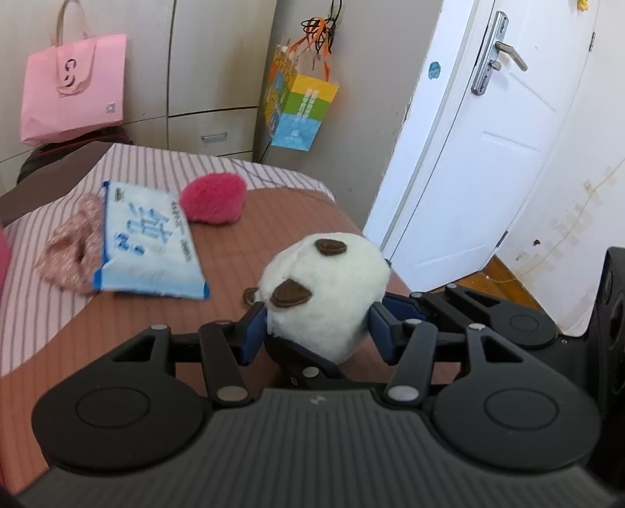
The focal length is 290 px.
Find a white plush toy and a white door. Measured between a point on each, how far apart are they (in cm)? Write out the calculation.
White plush toy: at (324, 297), depth ≈ 13.5 cm
White door: at (488, 156), depth ≈ 71.6 cm
Gap in the image plane ≈ 56.5 cm
Depth gap = 71.6 − 13.5 = 58.1 cm
Total distance = √(gap in the image plane² + depth gap²) = √(56.5² + 58.1²) = 81.0 cm
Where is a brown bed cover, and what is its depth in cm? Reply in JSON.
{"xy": [273, 230], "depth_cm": 27.8}
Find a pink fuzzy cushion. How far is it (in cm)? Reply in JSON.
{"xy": [213, 199], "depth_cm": 24.6}
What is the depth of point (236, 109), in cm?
96.2
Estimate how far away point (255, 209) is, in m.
0.297
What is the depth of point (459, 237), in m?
0.971
